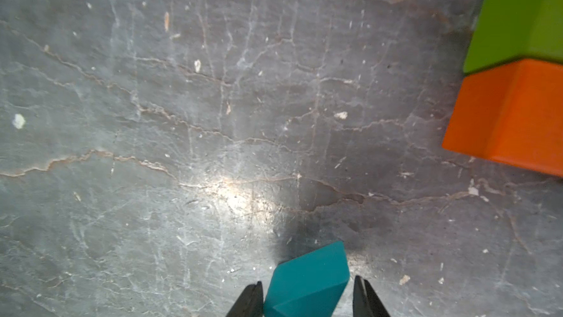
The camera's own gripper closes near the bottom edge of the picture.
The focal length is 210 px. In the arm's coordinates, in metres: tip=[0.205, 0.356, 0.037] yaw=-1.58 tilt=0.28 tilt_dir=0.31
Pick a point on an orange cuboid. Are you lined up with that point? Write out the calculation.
Orange cuboid: at (537, 120)
Going straight down, the gripper lands at: (313, 304)
Gap right in the image ~ 0.071 m
Gap up in the image ~ 0.073 m
Image right, in the arm's axes = (cos(yaw), sin(yaw)) = (cos(-1.58), sin(-1.58)) = (-0.009, -1.000)
Image up, in the arm's axes = (-sin(yaw), cos(yaw)) = (1.000, -0.009)
Move = gap right * image right + gap up * image up = 0.071 * (-0.009, -1.000) + 0.073 * (1.000, -0.009) = (0.072, -0.072) m
Goal = tip + move = (0.205, 0.356) + (0.072, -0.072) = (0.277, 0.284) m
Distance to move = sqrt(0.072**2 + (-0.072)**2) = 0.102 m
Lined up (within 0.02 m)? 0.102 >= 0.02, so no
